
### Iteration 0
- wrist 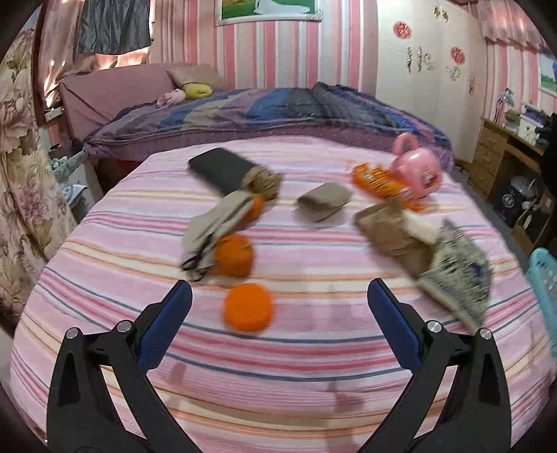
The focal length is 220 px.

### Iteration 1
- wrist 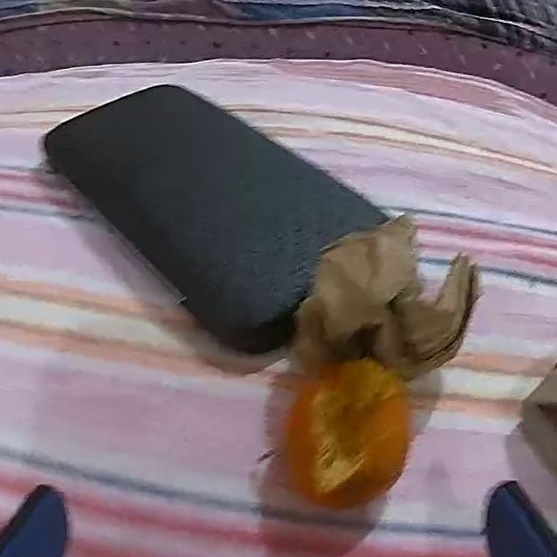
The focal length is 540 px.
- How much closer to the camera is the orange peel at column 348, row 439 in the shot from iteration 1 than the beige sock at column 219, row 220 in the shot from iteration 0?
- 7.1 cm
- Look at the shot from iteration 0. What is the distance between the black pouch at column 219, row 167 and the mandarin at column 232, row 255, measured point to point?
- 19.7 cm
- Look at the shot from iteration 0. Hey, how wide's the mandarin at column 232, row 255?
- 3.6 cm
